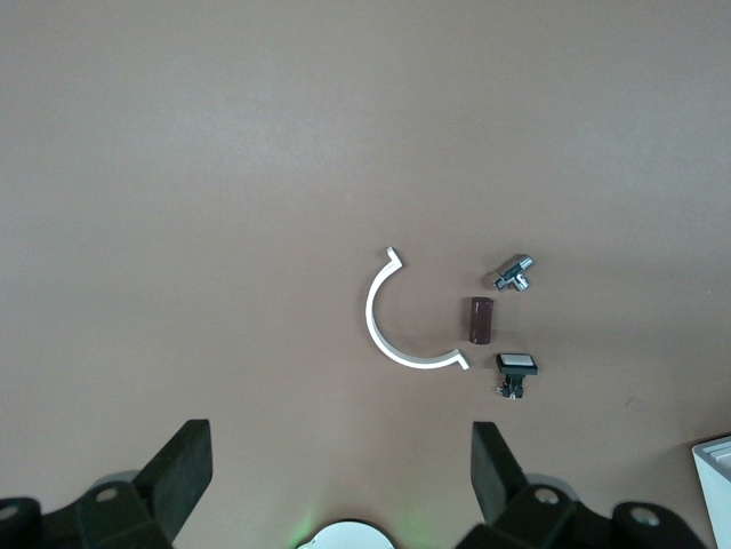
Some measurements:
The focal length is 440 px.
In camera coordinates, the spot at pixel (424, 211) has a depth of 604mm.
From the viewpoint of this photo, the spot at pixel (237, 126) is 599mm away.
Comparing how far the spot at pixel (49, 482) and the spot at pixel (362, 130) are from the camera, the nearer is the spot at pixel (362, 130).
